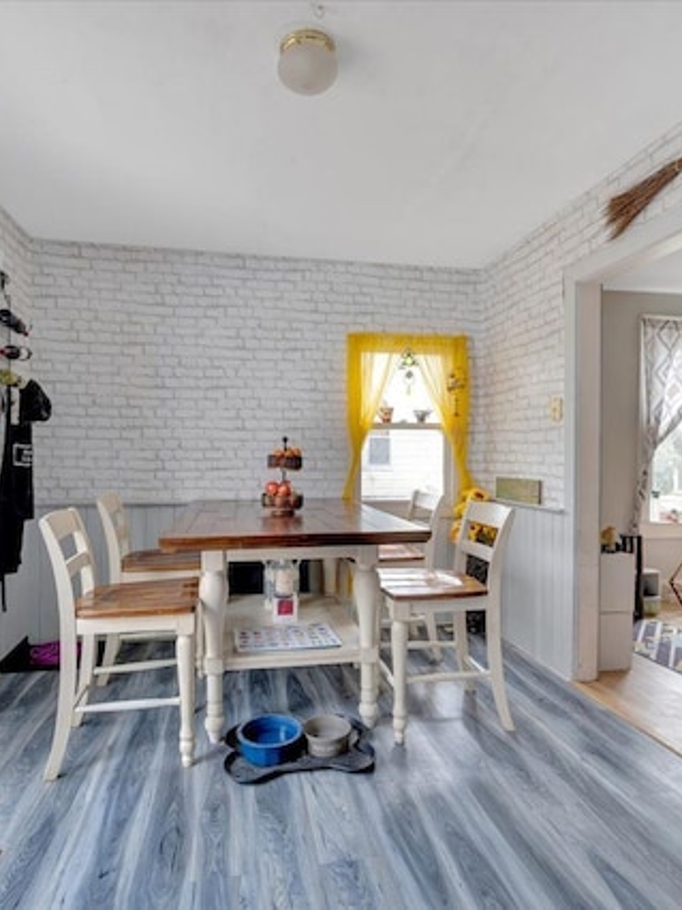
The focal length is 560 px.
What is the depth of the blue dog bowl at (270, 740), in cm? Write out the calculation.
Edge pixels: (236, 740), (306, 740)
True span ~ 28.2 cm
Span in the image = 306 - 236 = 70 px
Depth = focal length * true span / span in the image = 560 * 28.2 / 70 = 225.6 cm
